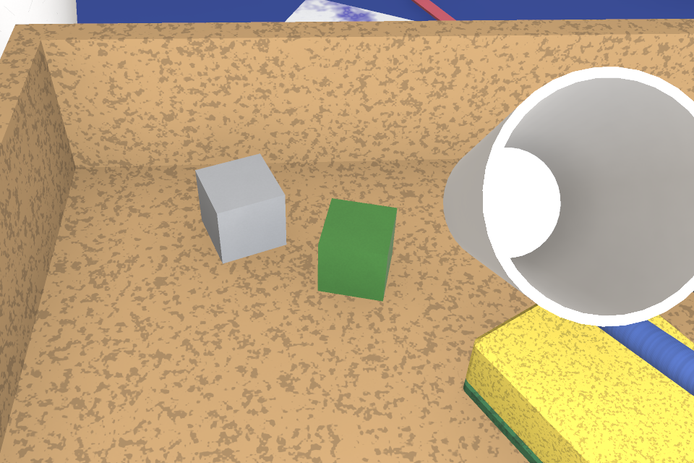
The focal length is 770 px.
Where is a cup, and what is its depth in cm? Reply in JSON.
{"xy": [585, 197], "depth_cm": 29.4}
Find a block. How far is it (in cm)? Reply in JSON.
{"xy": [356, 249], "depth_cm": 31.3}
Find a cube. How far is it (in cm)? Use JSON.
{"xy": [241, 207], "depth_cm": 32.6}
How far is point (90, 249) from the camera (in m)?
0.35
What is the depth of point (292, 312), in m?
0.33
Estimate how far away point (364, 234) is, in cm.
31.9
